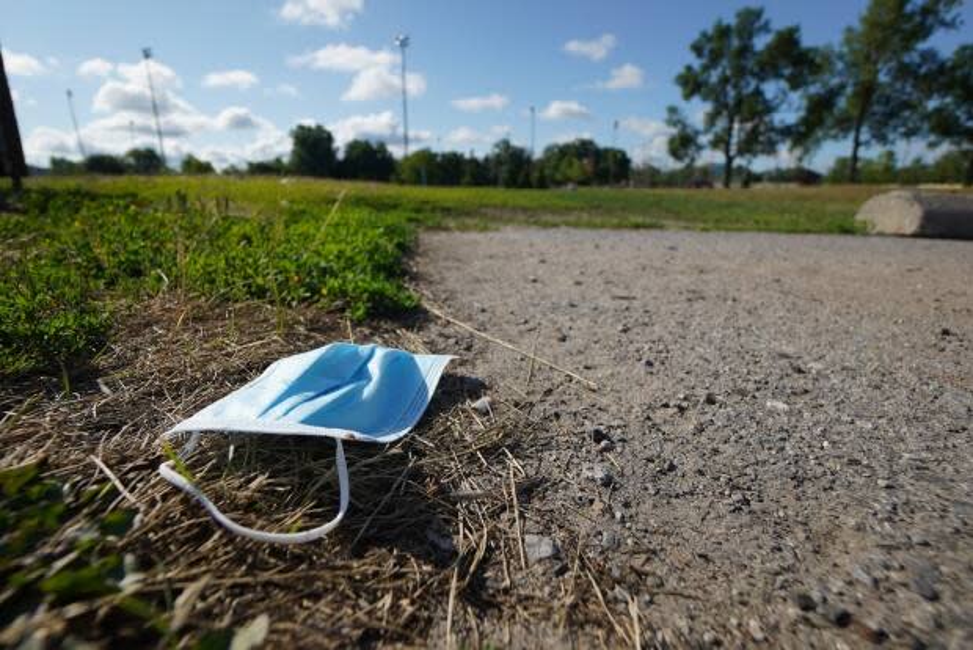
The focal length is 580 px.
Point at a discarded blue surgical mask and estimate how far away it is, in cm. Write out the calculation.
Pixel: (319, 412)
Edges: (162, 474), (451, 358)
Apparent size = √((451 − 162)² + (474 − 358)²) = 311 px
Actual size ≈ 17.2 cm
Distance from the camera = focal length × actual size ÷ apparent size = 580 × 17.2 ÷ 311 = 32.1 cm
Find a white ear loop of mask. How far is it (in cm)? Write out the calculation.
Pixel: (250, 531)
Edges: (159, 473), (344, 512)
Apparent size = √((344 − 159)² + (512 − 473)²) = 189 px
Actual size ≈ 8.8 cm
Distance from the camera = focal length × actual size ÷ apparent size = 580 × 8.8 ÷ 189 = 27.0 cm
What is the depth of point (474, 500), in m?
0.29
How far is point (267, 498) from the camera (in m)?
0.28
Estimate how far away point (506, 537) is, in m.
0.28
